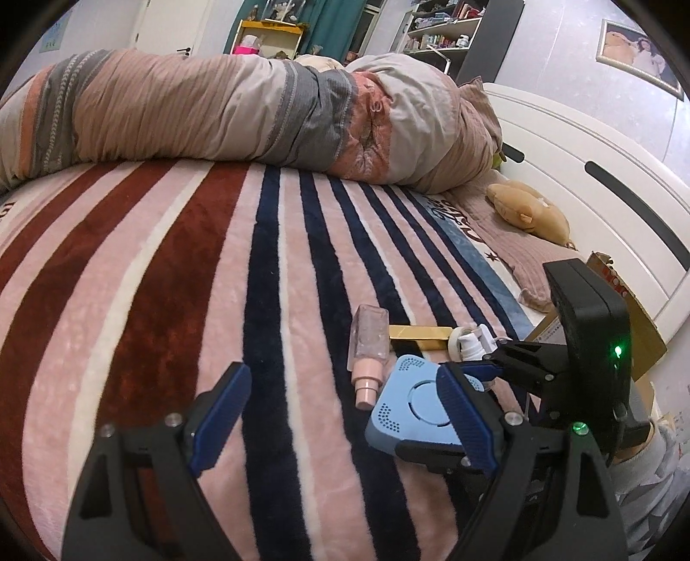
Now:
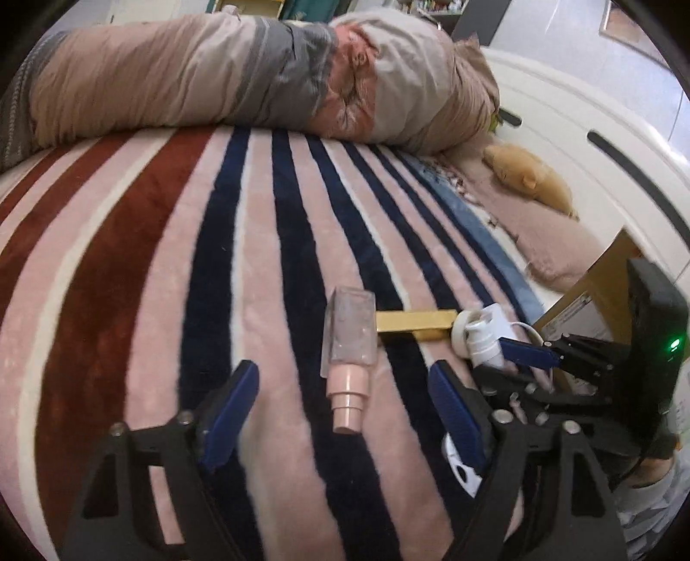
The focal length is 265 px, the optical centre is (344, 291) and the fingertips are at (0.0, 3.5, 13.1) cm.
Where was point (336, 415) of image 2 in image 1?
[358, 394]
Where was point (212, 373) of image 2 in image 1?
[268, 362]
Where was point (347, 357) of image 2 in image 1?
[367, 353]
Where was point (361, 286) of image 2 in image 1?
[378, 305]
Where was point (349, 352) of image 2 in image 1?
[369, 350]
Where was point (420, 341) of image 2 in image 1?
[422, 349]
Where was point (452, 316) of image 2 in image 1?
[448, 331]
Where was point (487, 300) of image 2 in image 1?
[481, 322]
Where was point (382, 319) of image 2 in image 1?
[394, 330]
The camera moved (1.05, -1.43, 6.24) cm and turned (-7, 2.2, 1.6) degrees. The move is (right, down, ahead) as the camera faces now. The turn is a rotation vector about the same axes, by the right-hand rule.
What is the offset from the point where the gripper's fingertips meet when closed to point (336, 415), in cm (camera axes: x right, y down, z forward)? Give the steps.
In image 1: (358, 394)
Lens distortion: small
With the camera's turn undone = (358, 394) rotated by (7, -2.2, -1.6) degrees = (350, 358)
Disparity in y = 358 − 415 = -57 px
Pixels from centre = 358 − 291 = 67 px
Depth = (focal length × move down − pixels from centre × move ahead) / disparity = (265 × (-1.43) − 67 × 6.24) / (-57) = (-378.95 − 418.08) / (-57) = -797.03 / (-57) = 14.0 cm
Right of the camera ≈ -0.5 cm
Down from the camera ≈ 7.1 cm
Offset = (right, down, depth) − fingertips = (-0.5, 7.1, 14.0) − (0.0, 3.5, 13.1) = (-0.5, 3.6, 0.9) cm
Between the fingers? no
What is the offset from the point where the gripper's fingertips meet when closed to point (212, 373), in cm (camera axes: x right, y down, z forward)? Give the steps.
In image 1: (268, 362)
Lens distortion: too large to triangulate
Depth by eye ≈ 13.2 cm
Right of the camera ≈ -7.5 cm
Down from the camera ≈ 4.6 cm
Offset = (right, down, depth) − fingertips = (-7.5, 4.6, 13.2) − (0.0, 3.5, 13.1) = (-7.5, 1.1, 0.1) cm
Between the fingers? no
